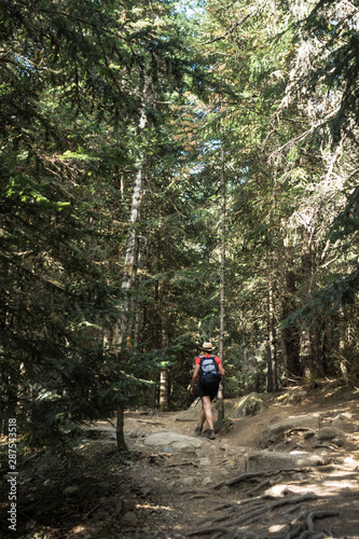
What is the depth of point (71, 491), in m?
5.508
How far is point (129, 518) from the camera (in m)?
4.895
